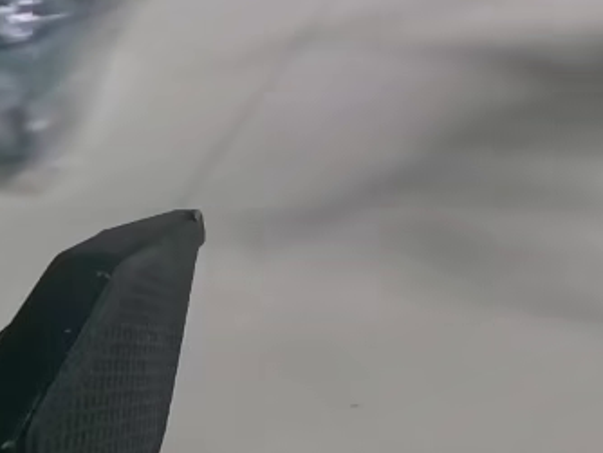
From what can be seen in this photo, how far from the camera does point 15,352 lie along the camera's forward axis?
0.067 m

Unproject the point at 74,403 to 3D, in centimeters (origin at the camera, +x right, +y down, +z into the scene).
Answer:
(-2.0, 1.6, 6.6)

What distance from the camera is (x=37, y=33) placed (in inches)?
14.96

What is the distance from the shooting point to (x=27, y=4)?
0.389m

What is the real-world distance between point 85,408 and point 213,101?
1.018 ft

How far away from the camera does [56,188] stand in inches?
13.91

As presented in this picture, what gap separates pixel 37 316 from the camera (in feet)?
0.231

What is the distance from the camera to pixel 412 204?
10.56 inches

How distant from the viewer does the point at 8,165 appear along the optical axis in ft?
1.186

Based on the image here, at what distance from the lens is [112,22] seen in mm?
435

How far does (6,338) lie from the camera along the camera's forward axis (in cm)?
6.8

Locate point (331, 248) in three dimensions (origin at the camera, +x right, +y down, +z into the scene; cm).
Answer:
(1.2, 0.8, 26.6)

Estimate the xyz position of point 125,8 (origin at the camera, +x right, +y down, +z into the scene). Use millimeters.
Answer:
(-115, -144, 474)
